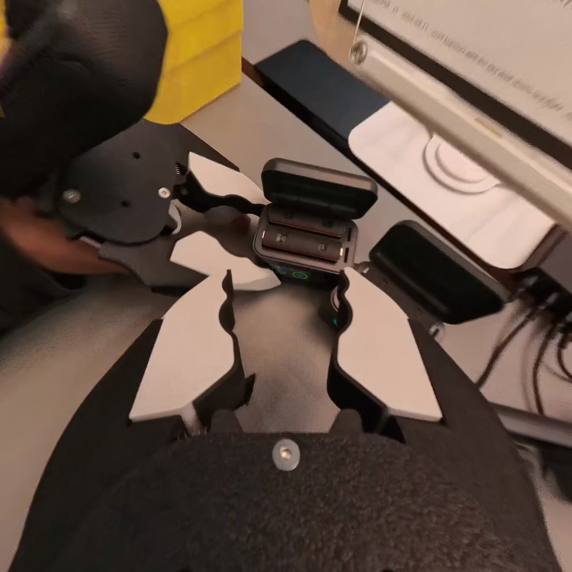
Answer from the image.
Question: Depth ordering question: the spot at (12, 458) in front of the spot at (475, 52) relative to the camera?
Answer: No.

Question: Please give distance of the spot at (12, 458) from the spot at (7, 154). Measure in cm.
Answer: 20.9 cm.

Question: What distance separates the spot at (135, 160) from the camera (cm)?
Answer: 13.3 cm.

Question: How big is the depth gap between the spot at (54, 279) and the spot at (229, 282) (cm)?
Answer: 3.8 cm.

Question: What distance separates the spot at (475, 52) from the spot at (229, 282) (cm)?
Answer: 19.2 cm.

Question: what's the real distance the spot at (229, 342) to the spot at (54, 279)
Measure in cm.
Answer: 15.9 cm.

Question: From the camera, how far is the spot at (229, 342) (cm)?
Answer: 8.0 cm.

